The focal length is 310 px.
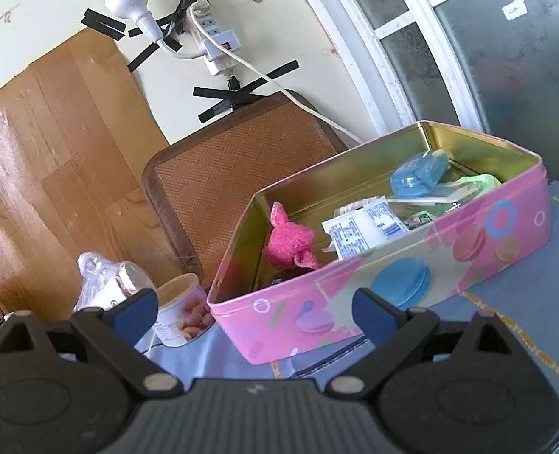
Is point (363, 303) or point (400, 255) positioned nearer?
point (363, 303)

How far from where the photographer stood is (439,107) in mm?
519

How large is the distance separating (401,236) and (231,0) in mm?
608

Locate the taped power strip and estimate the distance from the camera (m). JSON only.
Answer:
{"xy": [214, 41], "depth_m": 0.457}

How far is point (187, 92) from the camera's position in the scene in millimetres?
548

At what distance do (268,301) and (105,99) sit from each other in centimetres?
51.0

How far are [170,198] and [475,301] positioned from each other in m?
0.494

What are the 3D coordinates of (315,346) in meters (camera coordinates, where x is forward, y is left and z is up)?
(0.241, -0.030, -0.096)

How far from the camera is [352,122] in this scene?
65.3cm

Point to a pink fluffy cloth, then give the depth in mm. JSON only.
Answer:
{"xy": [289, 241], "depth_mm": 350}

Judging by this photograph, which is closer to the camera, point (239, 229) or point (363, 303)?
point (363, 303)

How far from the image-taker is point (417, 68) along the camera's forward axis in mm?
510

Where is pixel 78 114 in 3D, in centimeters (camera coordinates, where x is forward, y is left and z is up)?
(48.5, 37.8, 21.3)

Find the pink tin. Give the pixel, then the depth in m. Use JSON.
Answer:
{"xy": [389, 283], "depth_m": 0.212}

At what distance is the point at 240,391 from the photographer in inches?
2.18

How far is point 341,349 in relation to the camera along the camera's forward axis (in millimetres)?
230

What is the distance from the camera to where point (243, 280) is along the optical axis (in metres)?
0.338

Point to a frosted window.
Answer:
(516,50)

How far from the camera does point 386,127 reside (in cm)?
64.3

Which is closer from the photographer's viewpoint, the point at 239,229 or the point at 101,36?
the point at 239,229

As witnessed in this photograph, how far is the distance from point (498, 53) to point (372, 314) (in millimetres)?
425
